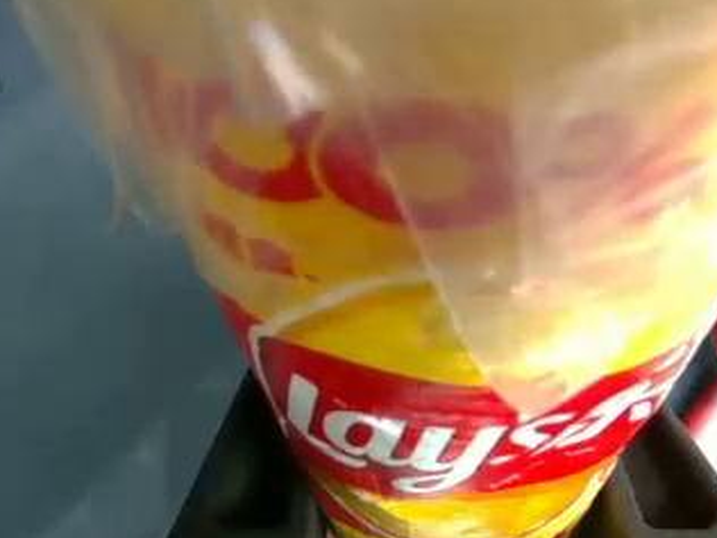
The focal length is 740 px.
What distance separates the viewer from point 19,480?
0.867 feet

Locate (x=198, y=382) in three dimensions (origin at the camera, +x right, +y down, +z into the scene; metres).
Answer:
(-0.060, 0.044, 0.283)

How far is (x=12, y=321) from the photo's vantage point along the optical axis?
0.975ft

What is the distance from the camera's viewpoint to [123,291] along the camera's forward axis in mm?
304

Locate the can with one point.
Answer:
(450, 434)

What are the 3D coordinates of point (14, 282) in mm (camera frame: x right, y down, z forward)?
(-138, 6, 306)

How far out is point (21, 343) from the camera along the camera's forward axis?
292 mm

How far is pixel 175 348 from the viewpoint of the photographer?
29.1 centimetres

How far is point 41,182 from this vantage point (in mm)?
332

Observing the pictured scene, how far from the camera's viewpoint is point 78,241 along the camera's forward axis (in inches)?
12.48

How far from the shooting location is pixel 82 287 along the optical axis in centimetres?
30.6
